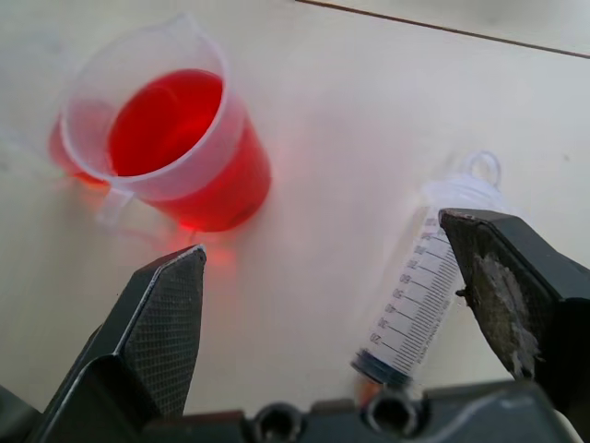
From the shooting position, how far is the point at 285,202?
255 millimetres

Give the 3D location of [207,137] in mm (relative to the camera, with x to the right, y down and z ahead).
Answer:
(-38, -39, 171)

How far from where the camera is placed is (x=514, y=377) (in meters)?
0.070

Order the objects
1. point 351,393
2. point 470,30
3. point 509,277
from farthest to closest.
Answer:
1. point 470,30
2. point 351,393
3. point 509,277

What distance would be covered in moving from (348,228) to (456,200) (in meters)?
0.072

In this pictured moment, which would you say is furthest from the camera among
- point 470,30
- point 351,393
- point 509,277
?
point 470,30

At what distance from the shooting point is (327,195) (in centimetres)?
25.1

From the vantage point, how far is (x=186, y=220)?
23.4cm

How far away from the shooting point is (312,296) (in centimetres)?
22.9

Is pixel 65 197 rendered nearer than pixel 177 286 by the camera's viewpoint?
No

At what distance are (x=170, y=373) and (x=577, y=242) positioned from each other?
249 millimetres

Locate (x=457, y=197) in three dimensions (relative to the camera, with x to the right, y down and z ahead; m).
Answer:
(0.109, -0.015, 0.236)

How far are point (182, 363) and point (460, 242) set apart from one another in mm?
71

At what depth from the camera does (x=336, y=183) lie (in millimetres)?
254

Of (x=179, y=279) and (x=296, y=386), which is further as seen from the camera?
(x=296, y=386)

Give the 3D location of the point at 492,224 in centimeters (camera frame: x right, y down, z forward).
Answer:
(4.2, 0.1, 7.5)

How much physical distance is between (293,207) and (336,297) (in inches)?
2.67

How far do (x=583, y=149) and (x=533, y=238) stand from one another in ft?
0.774

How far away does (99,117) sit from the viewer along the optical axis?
209 millimetres

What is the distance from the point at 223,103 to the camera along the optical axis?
0.187 meters

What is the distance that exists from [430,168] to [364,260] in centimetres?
8.0

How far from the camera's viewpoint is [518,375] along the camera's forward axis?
0.226 ft
